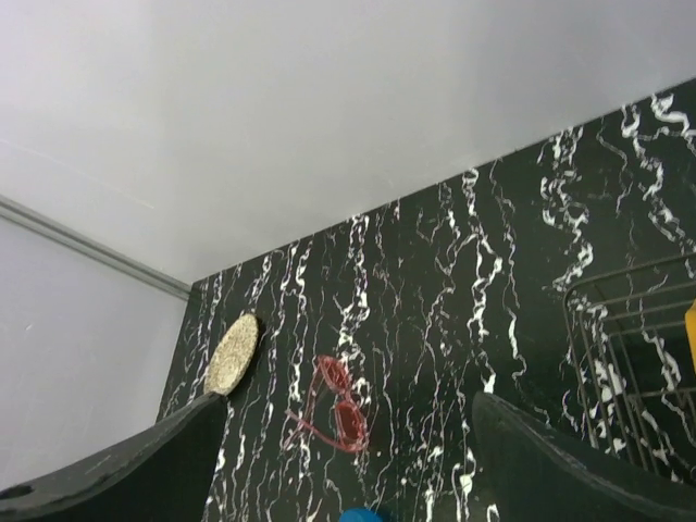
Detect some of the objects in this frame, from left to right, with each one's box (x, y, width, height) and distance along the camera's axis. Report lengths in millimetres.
- red sunglasses: [283, 356, 86, 97]; 573 mm
- black wire basket: [564, 252, 132, 233]; 411 mm

